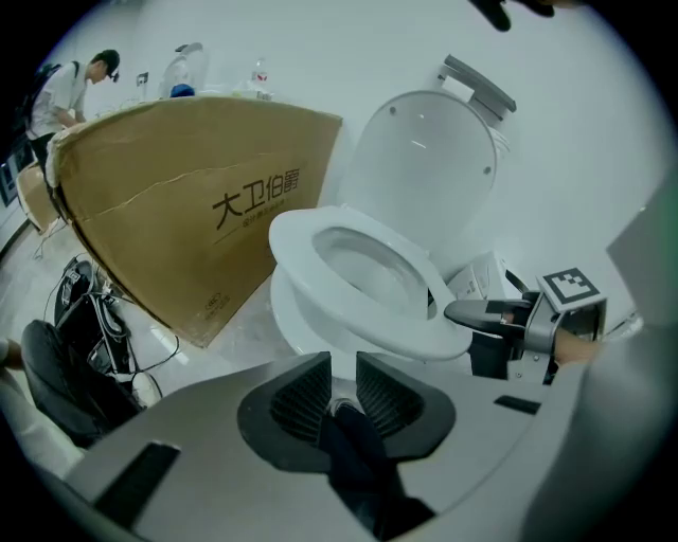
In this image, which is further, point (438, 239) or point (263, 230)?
point (263, 230)

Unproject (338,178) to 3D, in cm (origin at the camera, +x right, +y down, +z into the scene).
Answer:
(-1.1, -45.7, 71.5)

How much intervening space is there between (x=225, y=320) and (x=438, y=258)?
3.393ft

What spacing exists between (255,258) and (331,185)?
516 mm

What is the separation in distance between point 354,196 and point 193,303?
0.53 meters

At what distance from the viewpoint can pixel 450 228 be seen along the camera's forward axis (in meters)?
0.39

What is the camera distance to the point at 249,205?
0.38 meters

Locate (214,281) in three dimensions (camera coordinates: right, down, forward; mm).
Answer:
(-350, 26, 376)

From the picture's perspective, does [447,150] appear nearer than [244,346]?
Yes

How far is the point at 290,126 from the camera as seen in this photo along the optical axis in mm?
327

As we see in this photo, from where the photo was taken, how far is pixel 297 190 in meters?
0.56

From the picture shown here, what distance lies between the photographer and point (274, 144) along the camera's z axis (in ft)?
1.07

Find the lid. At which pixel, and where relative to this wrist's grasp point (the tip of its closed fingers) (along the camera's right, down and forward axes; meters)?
[424,159], offset (0.199, -0.333, 0.212)

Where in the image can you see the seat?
[295,251]

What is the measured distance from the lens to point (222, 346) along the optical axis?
1.558 feet

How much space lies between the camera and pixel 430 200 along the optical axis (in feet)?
1.23

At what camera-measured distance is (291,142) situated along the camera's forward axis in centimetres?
37.6

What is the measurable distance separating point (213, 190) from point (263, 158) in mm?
152
